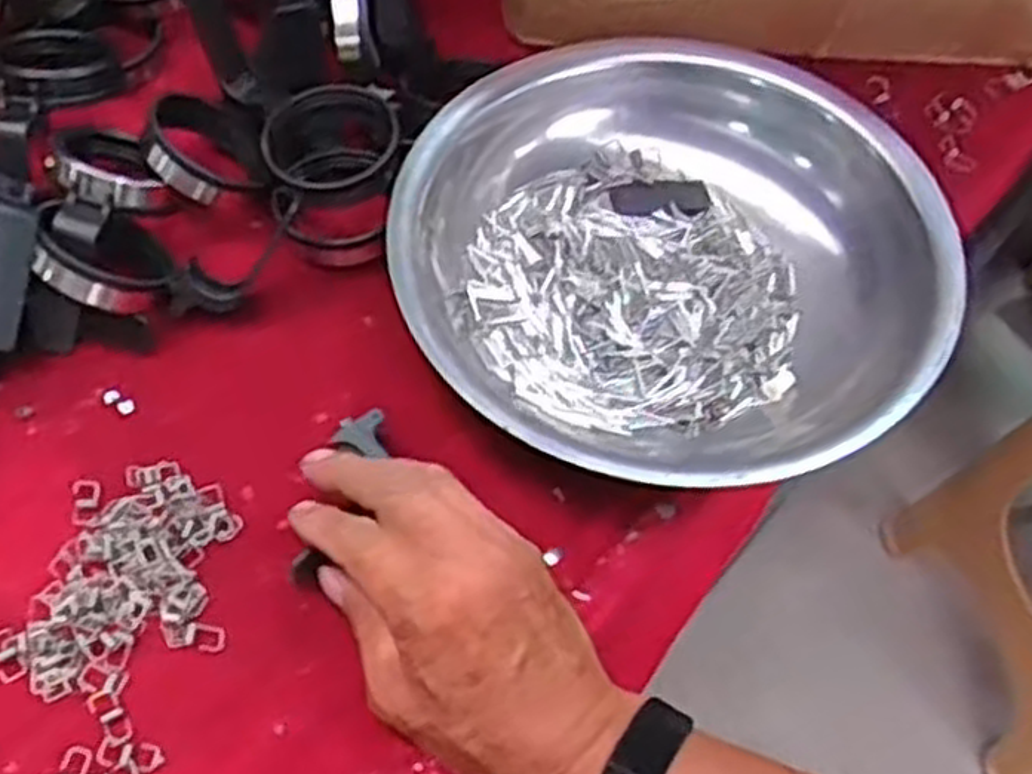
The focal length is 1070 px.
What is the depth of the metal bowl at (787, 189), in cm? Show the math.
Endpoints: (385, 264), (965, 264)
Actual span ≈ 27.6 cm
Apparent span = 965 - 385 = 580 px
Depth = focal length * actual span / apparent span = 1070 * 27.6 / 580 = 50.9 cm
